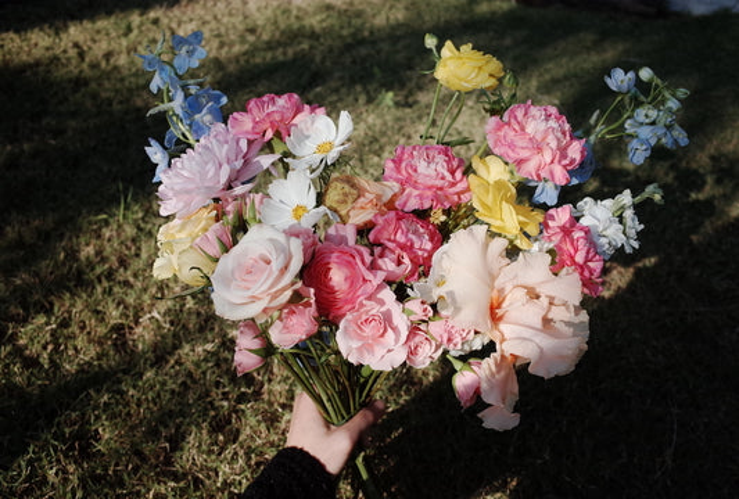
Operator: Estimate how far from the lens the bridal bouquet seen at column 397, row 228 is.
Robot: approximately 18.7 inches
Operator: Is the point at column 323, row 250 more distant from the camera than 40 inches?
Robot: nope
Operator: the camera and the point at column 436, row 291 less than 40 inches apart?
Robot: yep
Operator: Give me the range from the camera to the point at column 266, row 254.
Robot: approximately 17.0 inches
